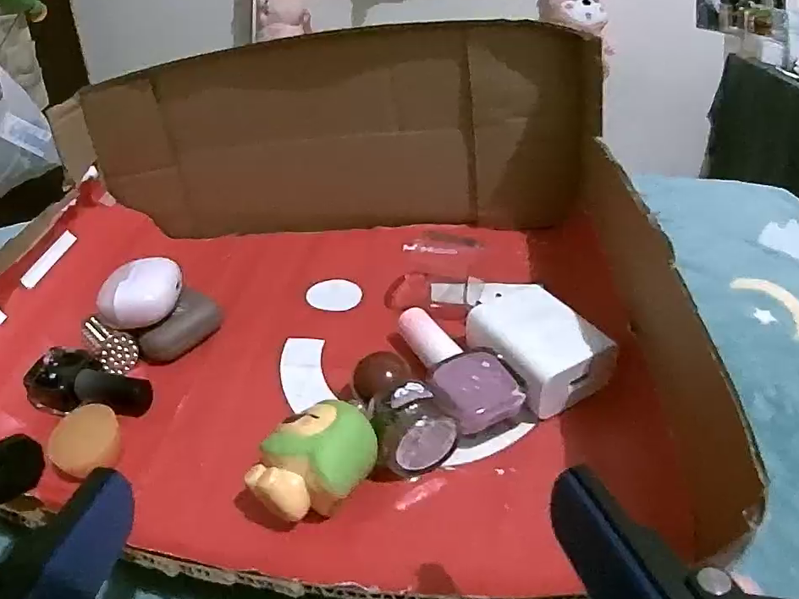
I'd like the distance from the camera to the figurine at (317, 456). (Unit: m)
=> 0.166 m
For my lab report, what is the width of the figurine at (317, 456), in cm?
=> 3.3 cm
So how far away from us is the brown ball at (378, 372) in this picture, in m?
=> 0.209 m
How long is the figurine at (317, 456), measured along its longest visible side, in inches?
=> 1.9 in
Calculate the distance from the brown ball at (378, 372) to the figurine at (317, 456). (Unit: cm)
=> 5.5 cm
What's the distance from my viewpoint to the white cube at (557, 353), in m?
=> 0.199 m
